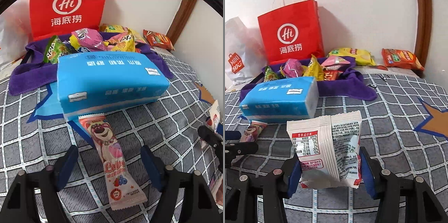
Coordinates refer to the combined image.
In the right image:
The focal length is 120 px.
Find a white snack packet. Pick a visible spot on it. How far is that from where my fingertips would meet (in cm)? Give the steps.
Where the fingertips would meet: pixel (332, 151), depth: about 12.9 cm
White snack packet: pixel (327, 141), depth: about 9.2 cm
Ahead = object depth - fingertip depth = 9.2 - 12.9 = -3.7 cm
Right of the fingertips: about -0.4 cm
Down from the fingertips: about -1.8 cm
Distance = sqrt(ahead^2 + right^2 + down^2) = sqrt((-3.7)^2 + (-0.4)^2 + (-1.8)^2) = 4.1 cm
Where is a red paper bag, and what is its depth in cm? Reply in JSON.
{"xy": [292, 33], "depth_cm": 33.6}
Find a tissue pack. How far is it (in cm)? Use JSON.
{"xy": [283, 99], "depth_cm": 18.2}
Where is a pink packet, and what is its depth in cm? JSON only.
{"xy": [254, 132], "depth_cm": 18.6}
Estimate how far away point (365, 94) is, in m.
0.248
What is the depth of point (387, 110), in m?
0.213
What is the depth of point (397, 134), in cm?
17.3
